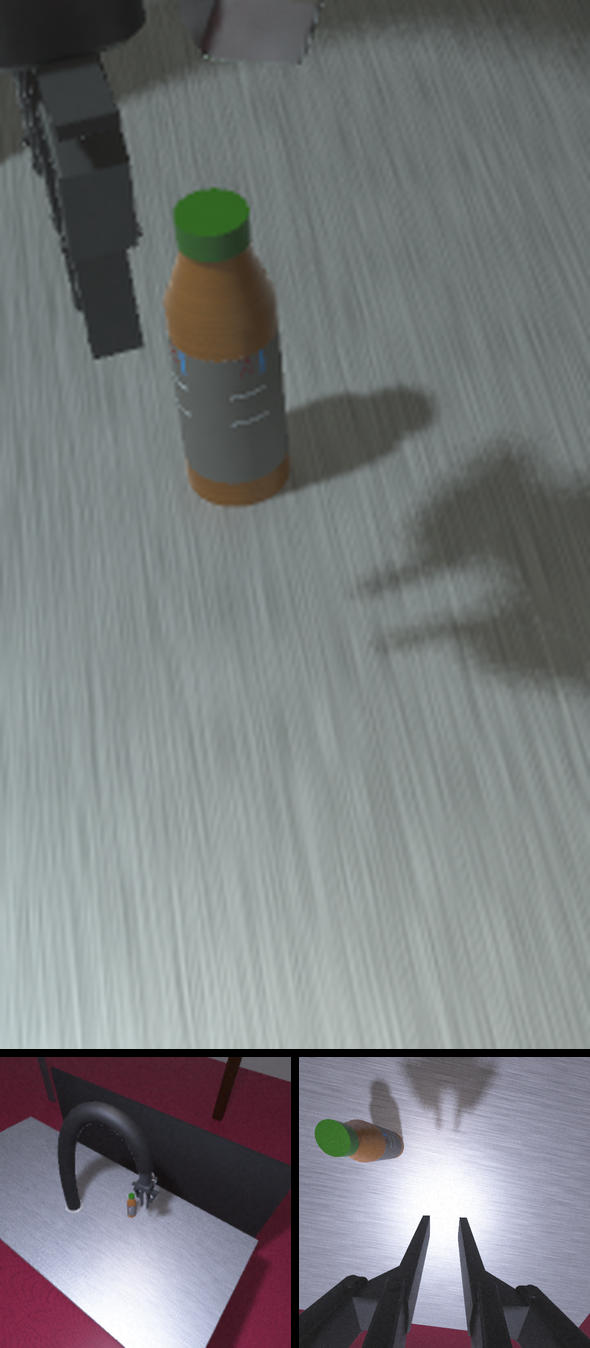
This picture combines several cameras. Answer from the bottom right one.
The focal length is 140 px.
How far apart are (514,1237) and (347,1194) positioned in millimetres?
367

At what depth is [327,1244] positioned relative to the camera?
332mm

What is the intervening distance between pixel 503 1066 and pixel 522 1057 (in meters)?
0.029

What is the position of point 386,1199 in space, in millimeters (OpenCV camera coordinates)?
(-117, -7, 294)

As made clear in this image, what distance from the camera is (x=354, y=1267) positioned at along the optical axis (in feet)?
1.160

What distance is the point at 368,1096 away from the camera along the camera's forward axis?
0.235 meters

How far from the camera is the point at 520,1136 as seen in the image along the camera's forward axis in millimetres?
254

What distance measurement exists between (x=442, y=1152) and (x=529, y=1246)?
285 mm

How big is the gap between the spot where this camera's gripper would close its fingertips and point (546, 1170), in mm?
267

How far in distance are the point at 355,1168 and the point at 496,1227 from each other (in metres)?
0.307

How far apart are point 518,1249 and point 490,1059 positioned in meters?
0.359

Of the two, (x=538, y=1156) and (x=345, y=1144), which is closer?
(x=345, y=1144)

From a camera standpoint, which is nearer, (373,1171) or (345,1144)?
(345,1144)

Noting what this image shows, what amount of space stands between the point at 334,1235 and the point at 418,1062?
1.207 feet

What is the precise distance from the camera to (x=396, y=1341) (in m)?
0.038

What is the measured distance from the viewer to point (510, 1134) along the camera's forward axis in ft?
0.830

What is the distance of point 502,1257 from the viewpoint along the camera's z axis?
34.2 cm

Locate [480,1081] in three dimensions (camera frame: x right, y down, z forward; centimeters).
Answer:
(5.6, -19.1, 22.8)

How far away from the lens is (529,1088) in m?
0.231

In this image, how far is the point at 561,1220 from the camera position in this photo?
0.309 meters

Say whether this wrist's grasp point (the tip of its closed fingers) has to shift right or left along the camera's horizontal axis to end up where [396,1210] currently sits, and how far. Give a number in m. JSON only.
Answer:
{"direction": "left", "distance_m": 0.101}

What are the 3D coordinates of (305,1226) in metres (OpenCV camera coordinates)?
(-0.304, 0.053, 0.316)

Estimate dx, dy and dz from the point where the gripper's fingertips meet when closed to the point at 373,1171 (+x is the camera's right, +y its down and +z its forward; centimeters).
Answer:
(-13.6, -7.7, 16.9)

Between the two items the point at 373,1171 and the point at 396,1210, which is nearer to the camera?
the point at 373,1171
